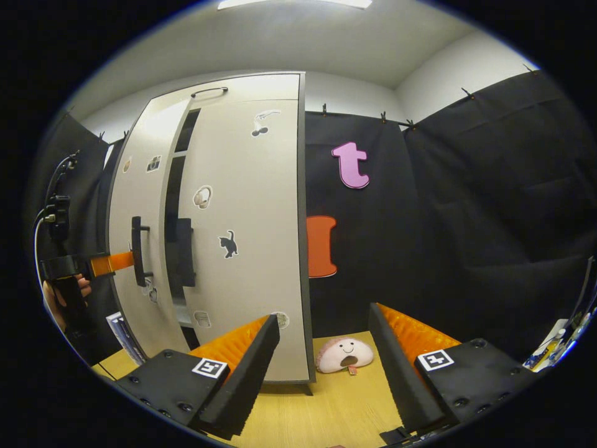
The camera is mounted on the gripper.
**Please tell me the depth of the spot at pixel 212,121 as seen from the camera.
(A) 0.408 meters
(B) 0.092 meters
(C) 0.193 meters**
A

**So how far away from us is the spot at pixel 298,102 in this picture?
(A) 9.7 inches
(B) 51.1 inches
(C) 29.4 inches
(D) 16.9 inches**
D

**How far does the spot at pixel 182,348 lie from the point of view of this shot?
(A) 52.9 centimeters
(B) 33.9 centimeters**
B

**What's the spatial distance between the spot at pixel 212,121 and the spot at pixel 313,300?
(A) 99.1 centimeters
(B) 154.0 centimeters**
A

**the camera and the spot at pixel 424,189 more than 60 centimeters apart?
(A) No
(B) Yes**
B

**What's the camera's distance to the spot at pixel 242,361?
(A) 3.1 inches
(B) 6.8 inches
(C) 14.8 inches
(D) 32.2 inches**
A

